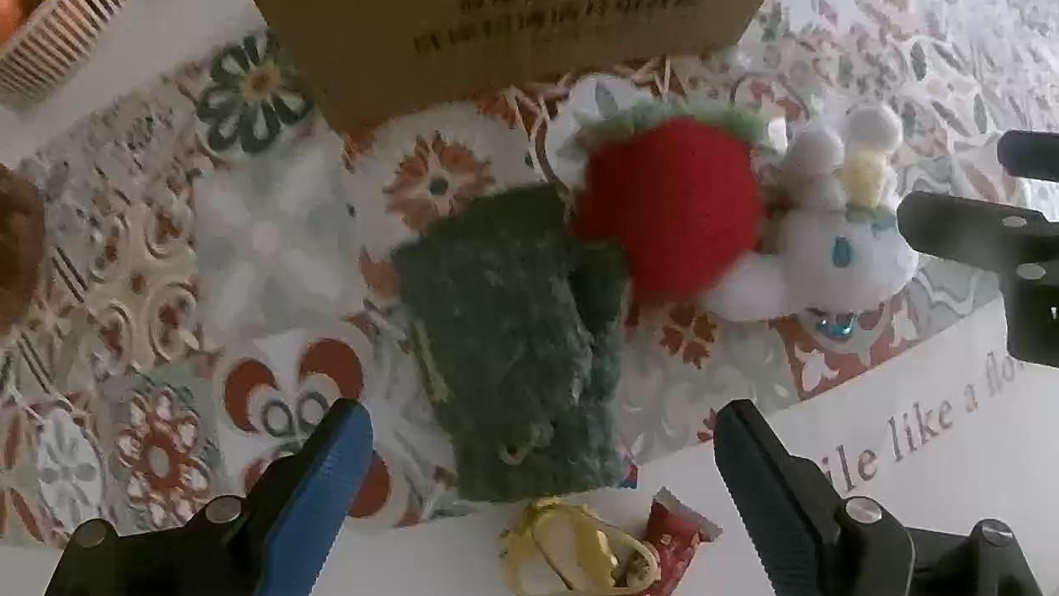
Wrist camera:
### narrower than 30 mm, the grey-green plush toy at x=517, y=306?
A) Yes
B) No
B

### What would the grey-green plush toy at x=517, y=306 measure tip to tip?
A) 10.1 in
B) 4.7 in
B

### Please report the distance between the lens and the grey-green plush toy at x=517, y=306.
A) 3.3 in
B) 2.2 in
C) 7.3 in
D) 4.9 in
C

